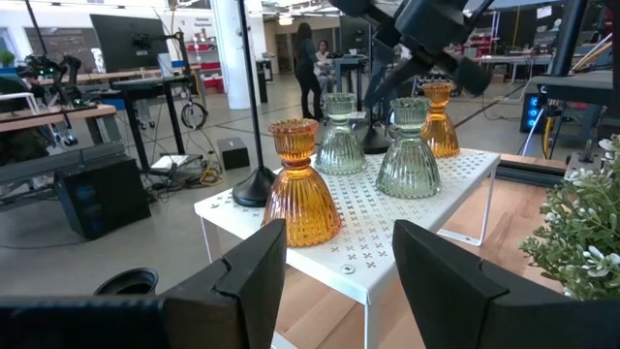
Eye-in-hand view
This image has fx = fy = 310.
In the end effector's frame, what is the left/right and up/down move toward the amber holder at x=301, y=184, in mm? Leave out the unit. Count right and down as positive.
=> [-20, 37]
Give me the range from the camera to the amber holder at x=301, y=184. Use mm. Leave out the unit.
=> 255
